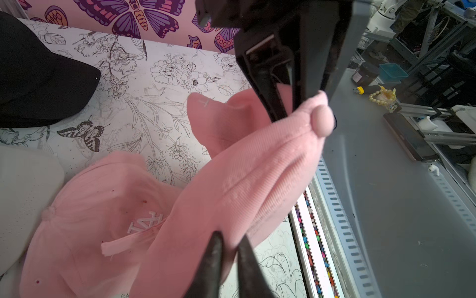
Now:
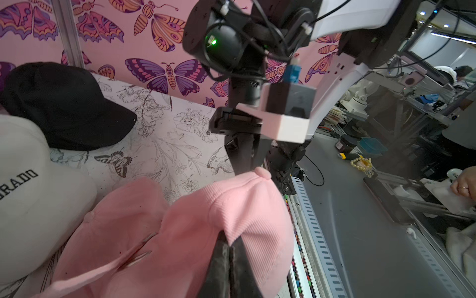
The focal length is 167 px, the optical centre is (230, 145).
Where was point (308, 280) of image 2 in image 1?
[316, 235]
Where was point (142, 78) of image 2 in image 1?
[103, 19]
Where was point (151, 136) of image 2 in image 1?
[124, 97]
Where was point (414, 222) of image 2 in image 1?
[438, 157]
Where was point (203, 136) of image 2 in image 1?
[189, 88]
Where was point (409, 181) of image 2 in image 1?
[438, 110]
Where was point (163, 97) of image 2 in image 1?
[135, 43]
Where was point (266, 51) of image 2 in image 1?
out of view
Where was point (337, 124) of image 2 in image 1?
[355, 50]
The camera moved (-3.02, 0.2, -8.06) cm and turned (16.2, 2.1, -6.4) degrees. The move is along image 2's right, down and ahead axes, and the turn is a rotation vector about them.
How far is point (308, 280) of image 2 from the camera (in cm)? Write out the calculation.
Match in image 1: (316, 235)
Lens distortion: small, but non-square pixels can throw off triangulation
Depth ~ 35.2 cm
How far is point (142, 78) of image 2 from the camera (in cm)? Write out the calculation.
Match in image 1: (103, 19)
Lens distortion: small, but non-square pixels can throw off triangulation
Depth ~ 68.7 cm
